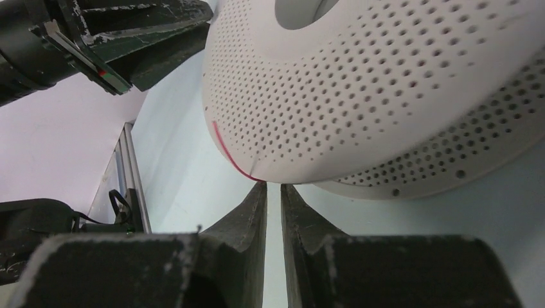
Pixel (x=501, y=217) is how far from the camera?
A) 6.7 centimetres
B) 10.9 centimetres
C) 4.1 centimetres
B
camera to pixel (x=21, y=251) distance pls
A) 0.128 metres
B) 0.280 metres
B
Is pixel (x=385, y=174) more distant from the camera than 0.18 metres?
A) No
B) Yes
A
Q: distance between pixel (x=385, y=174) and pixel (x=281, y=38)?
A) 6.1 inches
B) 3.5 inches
B
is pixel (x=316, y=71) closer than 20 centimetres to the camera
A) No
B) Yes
B
